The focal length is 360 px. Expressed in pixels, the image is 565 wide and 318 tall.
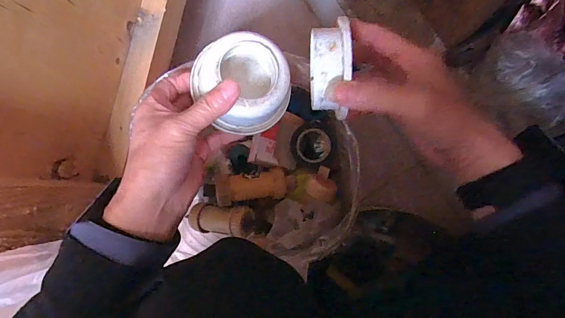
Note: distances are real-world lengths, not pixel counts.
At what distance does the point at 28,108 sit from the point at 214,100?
0.497 feet

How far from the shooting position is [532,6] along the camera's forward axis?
1.201 feet

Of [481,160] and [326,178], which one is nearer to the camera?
[481,160]

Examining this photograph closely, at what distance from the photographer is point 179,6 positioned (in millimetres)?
440

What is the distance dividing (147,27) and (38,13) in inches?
5.65

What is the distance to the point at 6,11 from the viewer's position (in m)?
0.248

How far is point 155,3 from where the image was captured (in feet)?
1.343

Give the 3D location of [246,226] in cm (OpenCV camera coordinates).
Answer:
(-4.6, 8.5, 45.1)

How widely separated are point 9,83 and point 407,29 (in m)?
0.419

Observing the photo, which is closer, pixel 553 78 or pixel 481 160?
pixel 481 160

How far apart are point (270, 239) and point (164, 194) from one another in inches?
6.43

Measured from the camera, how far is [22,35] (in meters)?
0.266

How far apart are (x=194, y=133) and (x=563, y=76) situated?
38.6 cm

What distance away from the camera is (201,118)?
29.0 centimetres

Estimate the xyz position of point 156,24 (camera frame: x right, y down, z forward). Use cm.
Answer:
(-14.4, -15.4, 40.8)

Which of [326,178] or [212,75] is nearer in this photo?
[212,75]

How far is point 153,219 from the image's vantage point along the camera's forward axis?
283 millimetres

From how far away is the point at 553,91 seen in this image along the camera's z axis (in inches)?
14.91

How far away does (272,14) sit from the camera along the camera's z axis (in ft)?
2.041

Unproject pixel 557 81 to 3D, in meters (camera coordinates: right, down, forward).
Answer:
(0.292, -0.083, 0.378)

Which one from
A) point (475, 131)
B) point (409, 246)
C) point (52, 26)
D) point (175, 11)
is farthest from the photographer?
point (409, 246)

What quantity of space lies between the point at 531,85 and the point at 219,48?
0.328m

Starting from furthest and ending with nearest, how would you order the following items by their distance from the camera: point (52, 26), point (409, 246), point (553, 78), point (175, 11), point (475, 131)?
point (409, 246), point (175, 11), point (553, 78), point (52, 26), point (475, 131)
